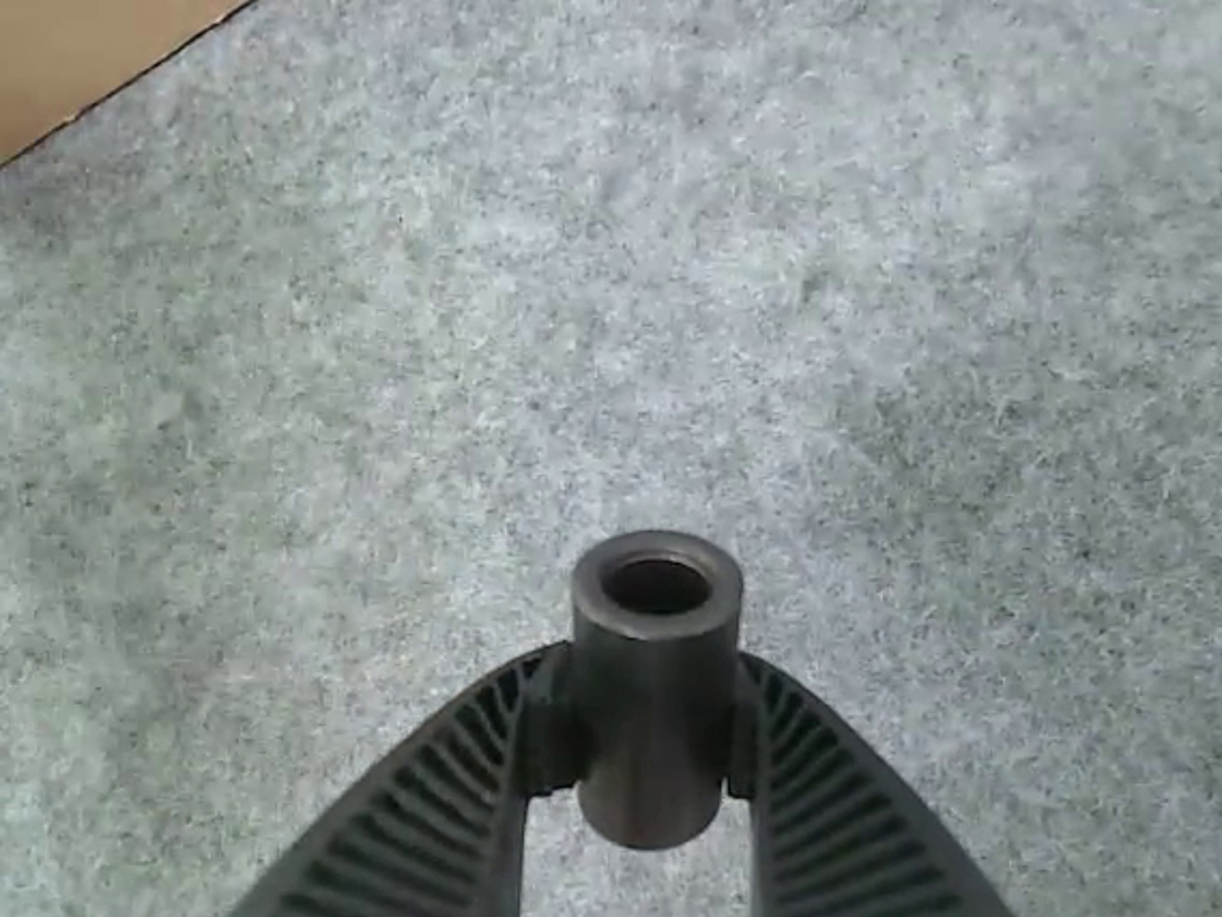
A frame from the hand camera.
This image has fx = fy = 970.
What's the actual width across the sleeve at (656, 711)? A rough figure will do.
=> 2 centimetres
I'd like the real length of the sleeve at (656, 711), please. A rough figure will do.
=> 4 centimetres
